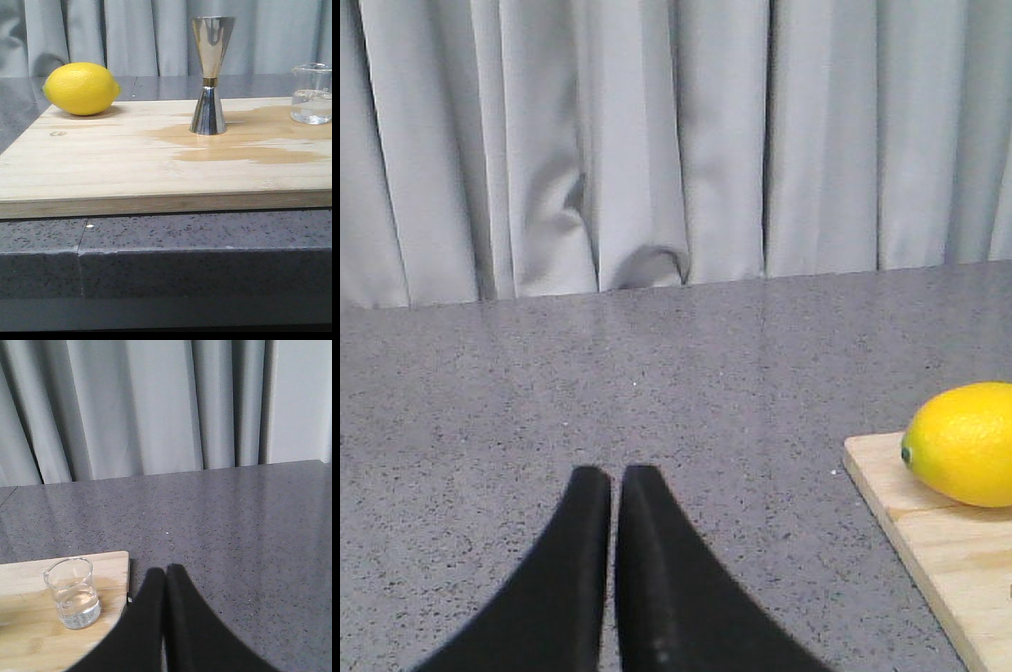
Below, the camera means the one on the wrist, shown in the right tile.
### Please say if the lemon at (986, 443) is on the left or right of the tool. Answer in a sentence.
Relative to the end effector, the lemon at (986, 443) falls on the right.

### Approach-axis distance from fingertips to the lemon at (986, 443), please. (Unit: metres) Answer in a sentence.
The remaining forward travel before the fingers are even with the lemon at (986, 443) is 0.212 metres.

